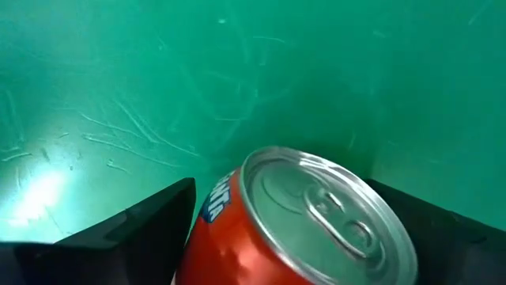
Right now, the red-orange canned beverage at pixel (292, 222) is 1.4 inches from the gripper tips.
